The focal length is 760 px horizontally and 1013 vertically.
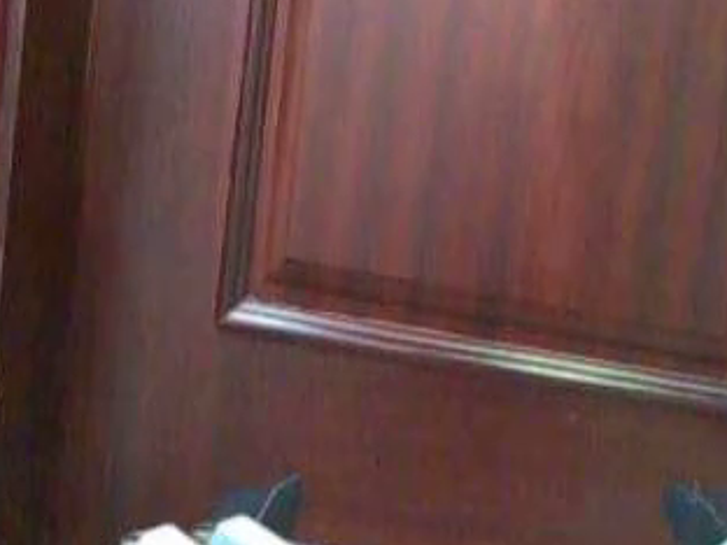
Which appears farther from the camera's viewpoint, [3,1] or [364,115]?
[364,115]

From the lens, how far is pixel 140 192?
59.2 cm

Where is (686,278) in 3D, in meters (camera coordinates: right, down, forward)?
(0.259, 0.003, 0.575)

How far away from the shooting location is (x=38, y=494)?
58.0 centimetres

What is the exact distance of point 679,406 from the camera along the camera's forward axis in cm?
57.6

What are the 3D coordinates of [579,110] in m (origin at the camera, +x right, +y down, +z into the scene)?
(0.172, -0.096, 0.576)

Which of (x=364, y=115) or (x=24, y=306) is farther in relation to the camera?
(x=364, y=115)

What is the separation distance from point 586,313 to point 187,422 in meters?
0.315

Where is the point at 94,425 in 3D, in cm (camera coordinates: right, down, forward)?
(-20.0, 8.6, 59.9)

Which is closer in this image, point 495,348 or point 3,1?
point 3,1

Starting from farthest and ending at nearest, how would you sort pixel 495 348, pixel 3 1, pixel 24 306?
pixel 495 348 > pixel 24 306 > pixel 3 1

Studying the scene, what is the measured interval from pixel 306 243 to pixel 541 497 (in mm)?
237

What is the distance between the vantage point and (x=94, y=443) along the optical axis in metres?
0.599

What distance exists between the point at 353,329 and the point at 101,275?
192 mm

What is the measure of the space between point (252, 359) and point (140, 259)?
10.2 centimetres

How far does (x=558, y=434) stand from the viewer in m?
0.583

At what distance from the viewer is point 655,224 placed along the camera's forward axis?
22.65 inches

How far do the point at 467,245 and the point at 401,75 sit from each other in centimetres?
11.1

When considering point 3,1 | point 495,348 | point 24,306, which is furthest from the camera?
point 495,348

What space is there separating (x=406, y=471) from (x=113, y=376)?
23.0 centimetres

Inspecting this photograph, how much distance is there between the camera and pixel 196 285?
594 millimetres

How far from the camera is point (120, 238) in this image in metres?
0.594

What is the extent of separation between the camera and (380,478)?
592 mm
